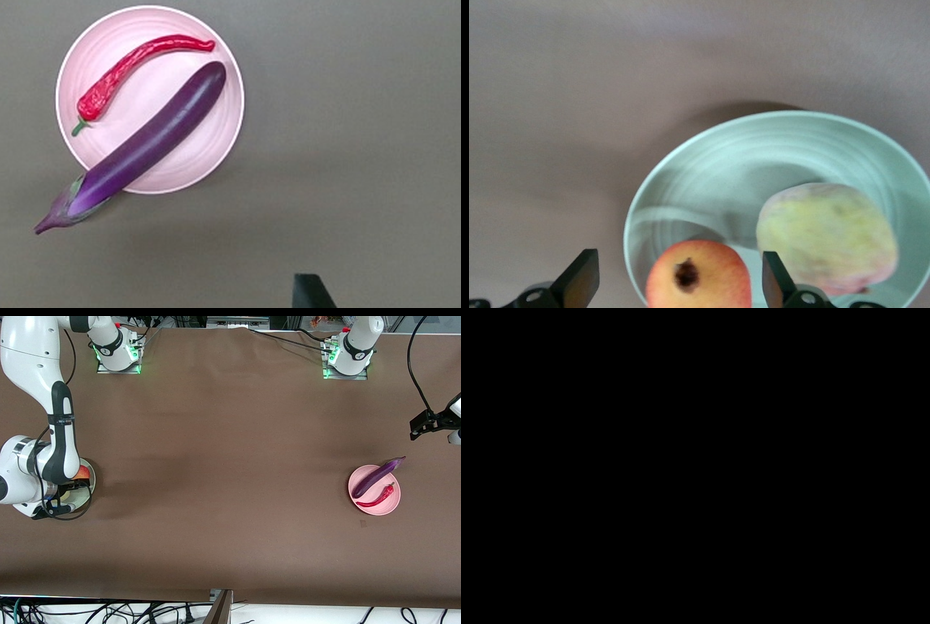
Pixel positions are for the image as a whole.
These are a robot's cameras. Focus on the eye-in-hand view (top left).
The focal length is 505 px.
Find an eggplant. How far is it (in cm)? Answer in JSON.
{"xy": [148, 143], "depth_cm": 48.8}
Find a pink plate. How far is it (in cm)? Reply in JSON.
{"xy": [226, 139], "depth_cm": 52.9}
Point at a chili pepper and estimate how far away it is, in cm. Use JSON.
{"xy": [125, 65], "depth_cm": 52.2}
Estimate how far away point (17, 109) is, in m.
0.558
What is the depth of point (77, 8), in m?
0.548
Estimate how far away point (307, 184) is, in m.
0.550
